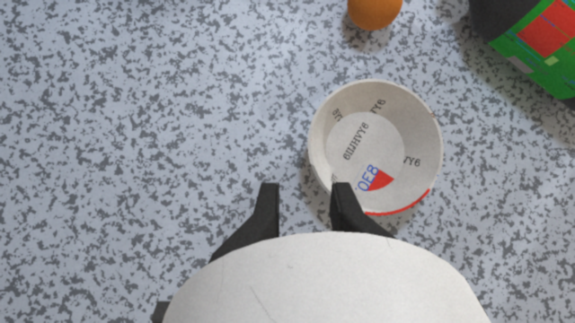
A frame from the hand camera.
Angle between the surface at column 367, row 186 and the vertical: 88 deg
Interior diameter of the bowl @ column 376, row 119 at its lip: 8.9 cm
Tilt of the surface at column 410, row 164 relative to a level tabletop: 58 deg
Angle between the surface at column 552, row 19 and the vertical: 47 deg
